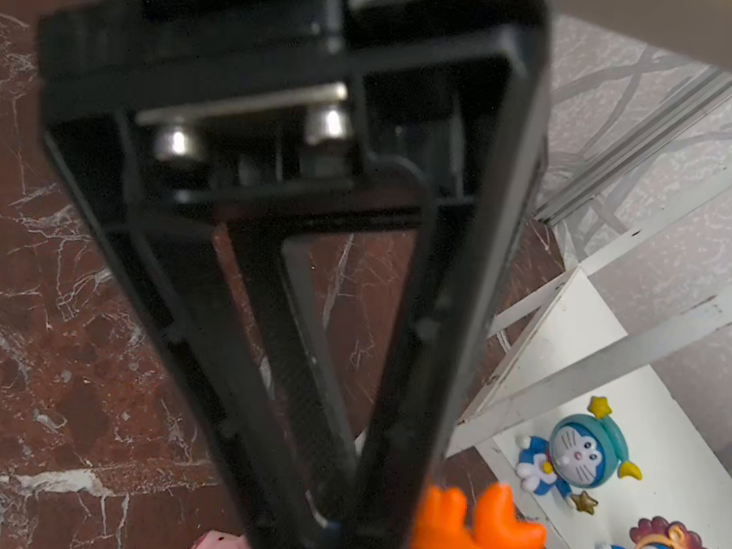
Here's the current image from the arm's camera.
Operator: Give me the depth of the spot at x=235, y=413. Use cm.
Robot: 7.9
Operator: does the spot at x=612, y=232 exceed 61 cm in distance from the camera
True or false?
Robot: true
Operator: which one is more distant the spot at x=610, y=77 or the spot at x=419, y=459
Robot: spot at x=610, y=77
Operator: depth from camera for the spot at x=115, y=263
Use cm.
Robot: 7.6
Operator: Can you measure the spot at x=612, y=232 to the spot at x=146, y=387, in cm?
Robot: 67.7
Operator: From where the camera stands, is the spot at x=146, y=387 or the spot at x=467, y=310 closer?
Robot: spot at x=467, y=310
